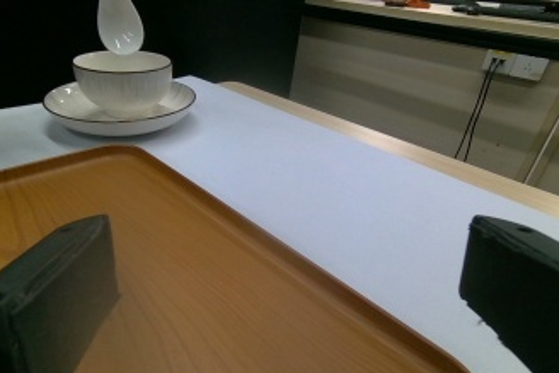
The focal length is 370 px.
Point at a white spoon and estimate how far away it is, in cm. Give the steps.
Position in the image: (120, 24)
Opposite edges: (97, 28), (142, 28)
Size in the image = 142 - 97 = 45 px
Real size ≈ 5.2 cm
Depth = focal length · real size / size in the image = 370 · 5.2 / 45 = 42.8 cm
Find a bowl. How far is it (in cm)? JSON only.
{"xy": [121, 80], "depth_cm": 40.0}
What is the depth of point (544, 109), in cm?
113.5
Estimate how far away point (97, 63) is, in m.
0.464
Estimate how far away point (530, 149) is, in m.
1.200
